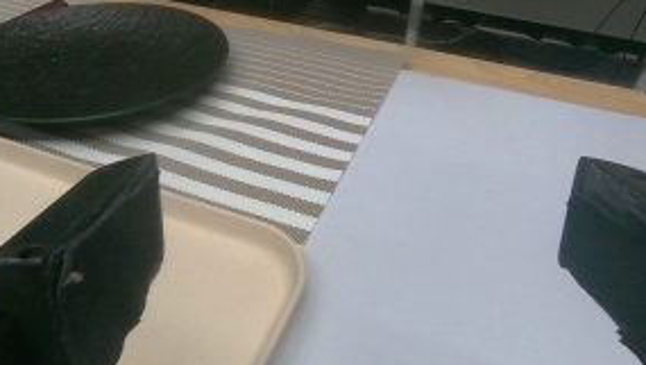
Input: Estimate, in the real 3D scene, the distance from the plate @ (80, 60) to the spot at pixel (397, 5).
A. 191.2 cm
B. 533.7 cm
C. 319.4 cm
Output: A. 191.2 cm
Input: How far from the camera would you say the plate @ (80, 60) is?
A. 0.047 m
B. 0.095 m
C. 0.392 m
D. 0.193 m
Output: C. 0.392 m
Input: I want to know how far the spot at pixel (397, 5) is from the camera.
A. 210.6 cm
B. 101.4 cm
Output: A. 210.6 cm
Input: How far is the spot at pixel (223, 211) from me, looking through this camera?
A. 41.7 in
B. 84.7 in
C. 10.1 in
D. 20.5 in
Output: C. 10.1 in
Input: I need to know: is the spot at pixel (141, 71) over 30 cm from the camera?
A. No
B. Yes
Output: B. Yes
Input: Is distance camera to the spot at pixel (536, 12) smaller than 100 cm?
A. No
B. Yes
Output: A. No
